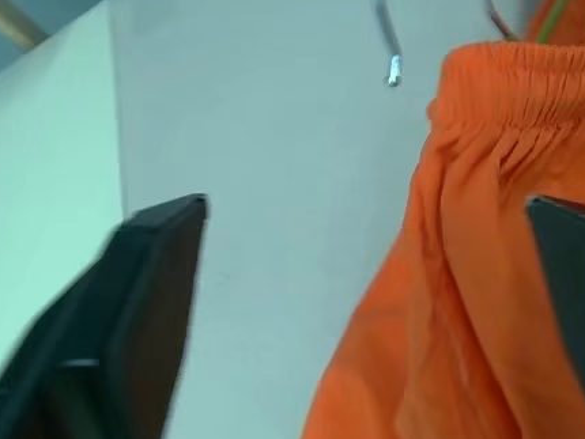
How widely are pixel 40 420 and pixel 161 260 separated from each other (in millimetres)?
24

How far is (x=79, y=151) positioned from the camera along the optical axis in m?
0.489

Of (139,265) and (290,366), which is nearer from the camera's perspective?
(139,265)

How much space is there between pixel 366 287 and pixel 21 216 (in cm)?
34.4

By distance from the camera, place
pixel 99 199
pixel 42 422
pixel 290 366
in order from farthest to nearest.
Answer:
pixel 99 199
pixel 290 366
pixel 42 422

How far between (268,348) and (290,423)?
42 millimetres

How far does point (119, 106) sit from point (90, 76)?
0.275 ft

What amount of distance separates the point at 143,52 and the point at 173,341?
1.621 feet

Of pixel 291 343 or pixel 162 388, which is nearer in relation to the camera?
pixel 162 388

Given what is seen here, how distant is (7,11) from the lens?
0.638 metres

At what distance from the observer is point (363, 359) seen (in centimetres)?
24.6

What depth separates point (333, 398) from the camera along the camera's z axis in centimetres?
24.7

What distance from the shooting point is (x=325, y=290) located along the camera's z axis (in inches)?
11.63

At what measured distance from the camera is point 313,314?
0.292 meters

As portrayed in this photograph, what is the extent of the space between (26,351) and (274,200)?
11.07 inches

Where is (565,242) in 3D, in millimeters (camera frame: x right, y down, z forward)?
(47, 4, 92)

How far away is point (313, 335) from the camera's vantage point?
0.286m

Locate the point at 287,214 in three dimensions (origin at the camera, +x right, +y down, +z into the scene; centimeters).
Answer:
(-0.3, -0.4, 33.5)

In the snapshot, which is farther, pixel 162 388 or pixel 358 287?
pixel 358 287

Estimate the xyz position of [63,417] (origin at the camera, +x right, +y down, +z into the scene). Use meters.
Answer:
(-0.027, 0.024, 0.067)

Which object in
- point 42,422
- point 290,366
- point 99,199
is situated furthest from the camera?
point 99,199

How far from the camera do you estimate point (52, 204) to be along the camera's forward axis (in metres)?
0.469

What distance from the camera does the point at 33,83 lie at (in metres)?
0.603
